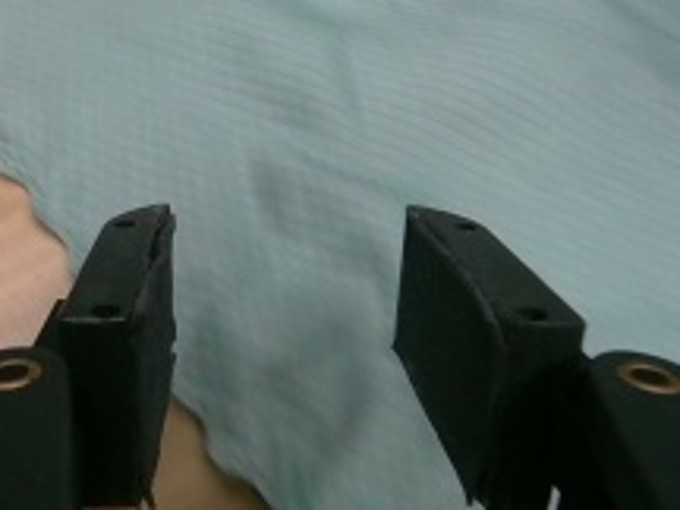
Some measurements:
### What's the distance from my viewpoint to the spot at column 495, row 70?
15.7 centimeters

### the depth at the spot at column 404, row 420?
12.0 centimeters

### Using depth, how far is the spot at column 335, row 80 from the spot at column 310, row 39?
1.2 centimeters

